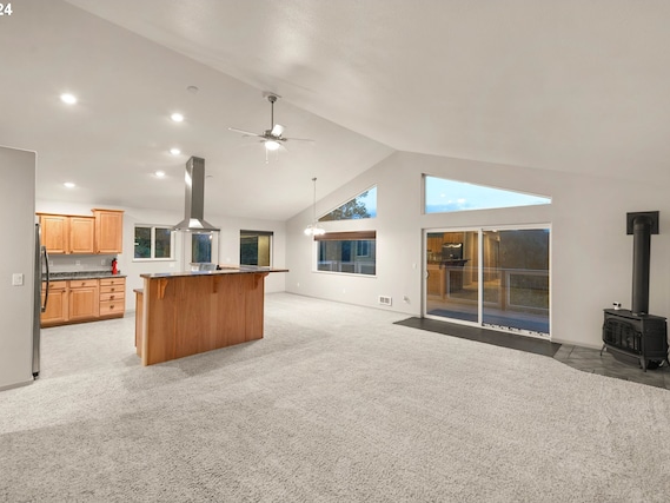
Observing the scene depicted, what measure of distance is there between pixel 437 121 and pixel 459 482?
331cm

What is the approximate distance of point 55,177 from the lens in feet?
17.9

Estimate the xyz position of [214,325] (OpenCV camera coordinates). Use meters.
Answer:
(-1.66, 1.03, 4.49)

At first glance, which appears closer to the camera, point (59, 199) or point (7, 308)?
point (7, 308)

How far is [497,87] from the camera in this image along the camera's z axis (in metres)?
2.45

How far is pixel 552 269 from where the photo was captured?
4.93 meters

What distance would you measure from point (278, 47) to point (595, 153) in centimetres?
333

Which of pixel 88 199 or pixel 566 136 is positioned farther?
pixel 88 199

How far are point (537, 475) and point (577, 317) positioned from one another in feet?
11.9

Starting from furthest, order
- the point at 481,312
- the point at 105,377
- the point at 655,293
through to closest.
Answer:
1. the point at 481,312
2. the point at 655,293
3. the point at 105,377

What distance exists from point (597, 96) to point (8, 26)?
476 cm

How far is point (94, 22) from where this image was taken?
296cm

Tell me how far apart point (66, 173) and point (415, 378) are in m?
6.26

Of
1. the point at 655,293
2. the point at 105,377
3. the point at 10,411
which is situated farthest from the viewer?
the point at 655,293

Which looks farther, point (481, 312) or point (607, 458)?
point (481, 312)

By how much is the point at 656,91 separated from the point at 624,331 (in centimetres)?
312

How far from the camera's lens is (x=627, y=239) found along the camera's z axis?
4340mm

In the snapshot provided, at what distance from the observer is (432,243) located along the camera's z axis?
6.60 metres

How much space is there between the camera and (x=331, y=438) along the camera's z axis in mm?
2346

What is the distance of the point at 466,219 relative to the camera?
5.98 m

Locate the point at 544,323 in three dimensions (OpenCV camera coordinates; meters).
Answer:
(3.36, 1.15, 5.18)

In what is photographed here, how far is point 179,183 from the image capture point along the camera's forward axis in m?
6.51

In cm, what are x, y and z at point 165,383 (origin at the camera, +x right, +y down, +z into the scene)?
(-173, 135, 331)
